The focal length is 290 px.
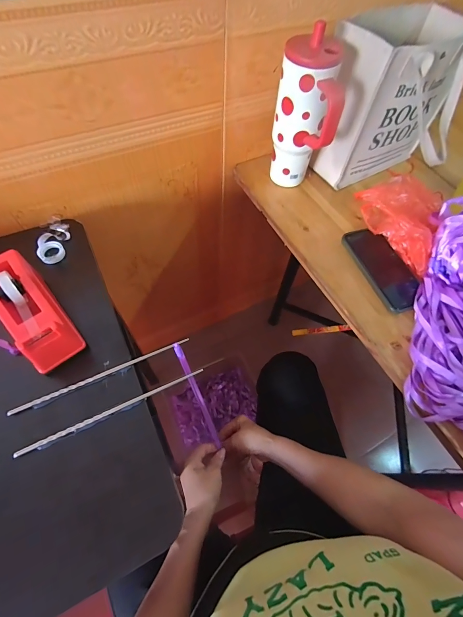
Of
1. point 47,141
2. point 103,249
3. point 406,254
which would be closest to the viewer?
point 47,141

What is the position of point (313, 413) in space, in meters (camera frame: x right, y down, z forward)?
(0.166, 0.213, 0.594)

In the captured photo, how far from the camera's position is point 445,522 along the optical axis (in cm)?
29.1

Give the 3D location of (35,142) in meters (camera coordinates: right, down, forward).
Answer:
(-0.287, -0.244, 0.430)

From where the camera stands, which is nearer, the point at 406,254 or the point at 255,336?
the point at 406,254

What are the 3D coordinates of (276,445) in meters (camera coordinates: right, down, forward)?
(0.076, 0.233, 0.498)

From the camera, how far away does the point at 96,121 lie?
1.456 feet

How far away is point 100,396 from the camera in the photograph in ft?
1.17

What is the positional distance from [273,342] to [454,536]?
0.96m

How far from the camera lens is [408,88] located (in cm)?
46.7

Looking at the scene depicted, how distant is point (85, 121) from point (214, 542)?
0.71 meters

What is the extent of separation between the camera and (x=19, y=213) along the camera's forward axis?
1.638ft

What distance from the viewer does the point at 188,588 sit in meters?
0.37

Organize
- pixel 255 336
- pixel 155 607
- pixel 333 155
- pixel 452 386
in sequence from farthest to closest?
pixel 255 336
pixel 333 155
pixel 452 386
pixel 155 607

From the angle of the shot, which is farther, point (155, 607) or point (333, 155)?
point (333, 155)

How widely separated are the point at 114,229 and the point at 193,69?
32.2 centimetres

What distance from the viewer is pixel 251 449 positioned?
0.52 meters

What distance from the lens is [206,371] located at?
1.07 m

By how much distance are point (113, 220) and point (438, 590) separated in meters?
0.67

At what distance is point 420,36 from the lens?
0.54 meters

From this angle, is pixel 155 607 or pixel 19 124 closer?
pixel 155 607

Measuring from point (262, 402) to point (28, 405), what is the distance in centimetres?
47.6

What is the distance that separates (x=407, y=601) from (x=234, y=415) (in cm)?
78.0
